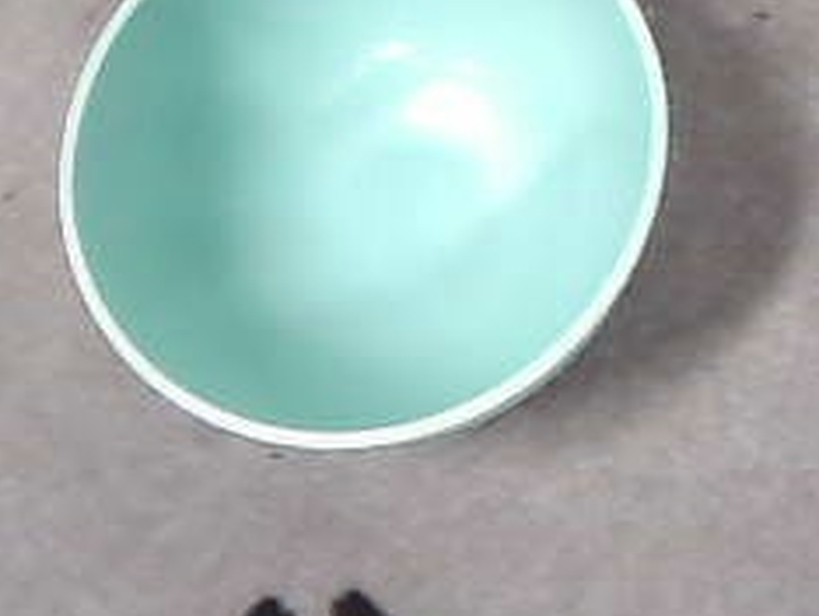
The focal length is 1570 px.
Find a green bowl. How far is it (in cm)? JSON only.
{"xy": [369, 155], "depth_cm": 35.6}
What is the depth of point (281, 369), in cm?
33.3
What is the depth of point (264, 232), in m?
0.353
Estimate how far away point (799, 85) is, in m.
0.341
